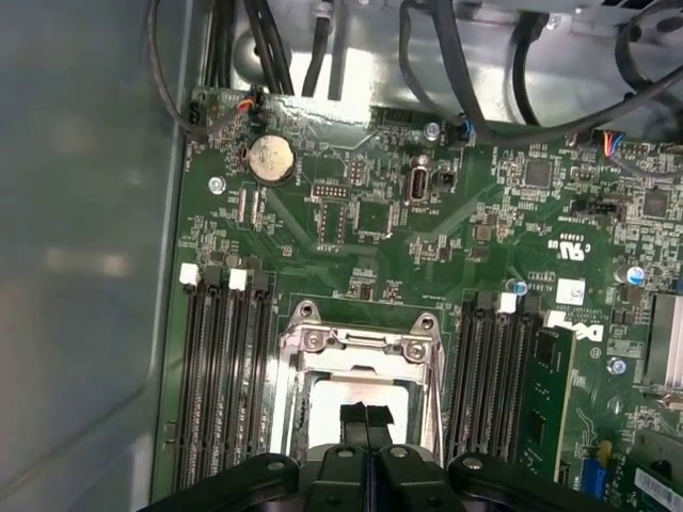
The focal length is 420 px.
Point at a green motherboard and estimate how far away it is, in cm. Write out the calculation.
Location: (333, 218)
Endpoints: (171, 298), (656, 298)
Size in pixels = 656 − 171 = 485 px
True size ≈ 23.1 cm
Distance = focal length × true size / size in pixels = 420 × 23.1 / 485 = 20.0 cm
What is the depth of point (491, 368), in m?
0.197
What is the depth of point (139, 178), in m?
0.159
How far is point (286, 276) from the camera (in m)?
0.197
